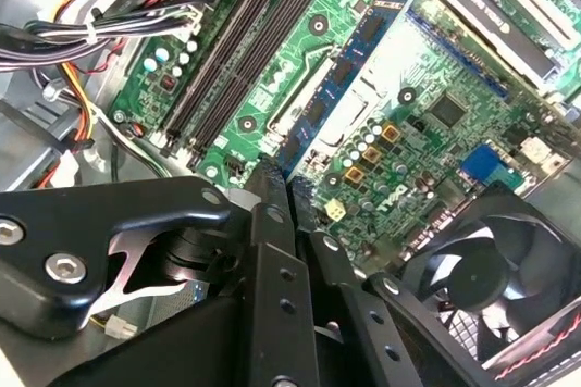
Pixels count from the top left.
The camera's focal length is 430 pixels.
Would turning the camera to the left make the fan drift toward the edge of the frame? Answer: yes
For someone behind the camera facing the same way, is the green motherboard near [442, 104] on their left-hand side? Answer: no
